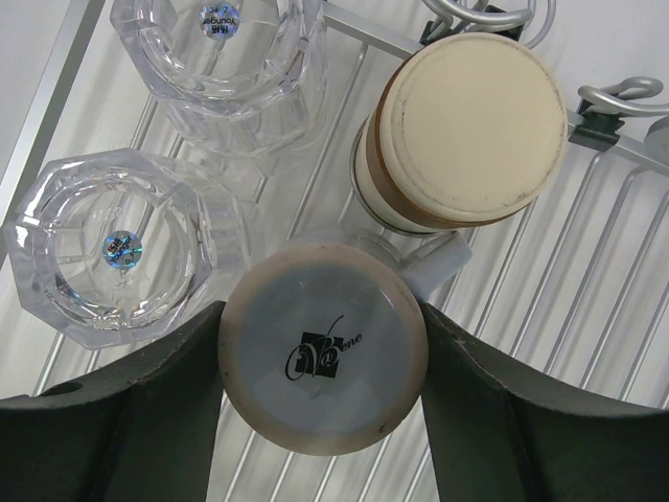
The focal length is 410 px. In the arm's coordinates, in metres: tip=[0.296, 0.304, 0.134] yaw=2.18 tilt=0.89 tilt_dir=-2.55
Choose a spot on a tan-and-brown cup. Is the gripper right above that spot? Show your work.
Tan-and-brown cup: at (470, 126)
Where the gripper would land: (324, 310)
Error right in the picture ≈ 0.049 m
Error up in the picture ≈ 0.063 m
Picture right, in the arm's axes = (cos(yaw), sin(yaw)) = (cos(2.18), sin(2.18)) = (-0.572, 0.820)
Picture up, in the arm's axes = (-sin(yaw), cos(yaw)) = (-0.820, -0.572)
Move = error right * picture right + error up * picture up = 0.049 * (-0.572, 0.820) + 0.063 * (-0.820, -0.572) = (-0.080, 0.004) m
New position = tip + move = (0.296, 0.304) + (-0.080, 0.004) = (0.216, 0.308) m
Distance to move = sqrt((-0.080)^2 + 0.004^2) = 0.080 m
Lined up (within 0.02 m)? 0.080 >= 0.02, so no
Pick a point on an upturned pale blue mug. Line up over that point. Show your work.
Upturned pale blue mug: at (324, 361)
Where the gripper would land: (324, 310)
Error right in the picture ≈ 0.000 m
Error up in the picture ≈ -0.010 m
Picture right, in the arm's axes = (cos(yaw), sin(yaw)) = (cos(2.18), sin(2.18)) = (-0.572, 0.820)
Picture up, in the arm's axes = (-sin(yaw), cos(yaw)) = (-0.820, -0.572)
Move = error right * picture right + error up * picture up = 0.000 * (-0.572, 0.820) + (-0.010) * (-0.820, -0.572) = (0.008, 0.006) m
New position = tip + move = (0.296, 0.304) + (0.008, 0.006) = (0.304, 0.310) m
Distance to move = sqrt(0.008^2 + 0.006^2) = 0.010 m
Lined up to begin with (within 0.02 m)? 0.010 < 0.02, so yes
